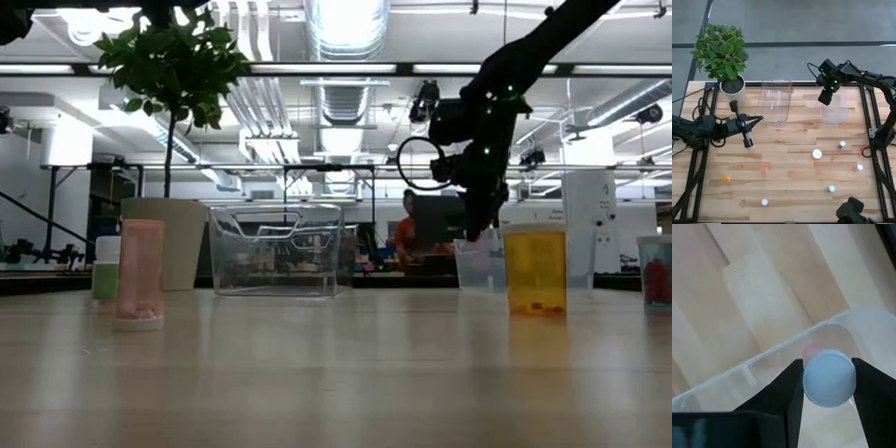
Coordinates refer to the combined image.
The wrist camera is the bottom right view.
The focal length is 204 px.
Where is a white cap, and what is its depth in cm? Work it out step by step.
Position in the image: (812, 381)
Opposite edges: (829, 348), (829, 407)
Apparent span = 407 - 348 = 59 px
Real span ≈ 2.7 cm
Depth = focal length × real span / apparent span = 204 × 2.7 / 59 = 9.3 cm
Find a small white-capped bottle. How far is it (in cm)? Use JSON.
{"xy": [828, 378], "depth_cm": 9.2}
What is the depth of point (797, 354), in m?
0.186
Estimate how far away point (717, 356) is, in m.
0.182
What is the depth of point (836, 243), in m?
0.177
